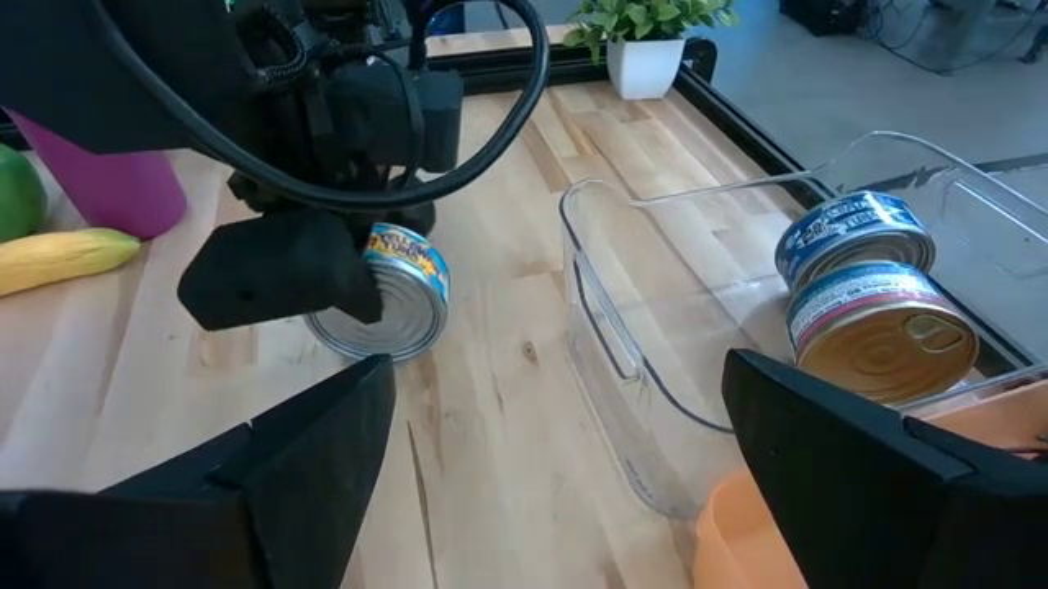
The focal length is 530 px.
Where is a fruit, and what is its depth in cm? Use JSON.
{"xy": [45, 259], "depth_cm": 37.1}
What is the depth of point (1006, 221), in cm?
29.9
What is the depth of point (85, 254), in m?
0.379
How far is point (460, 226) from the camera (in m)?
0.439
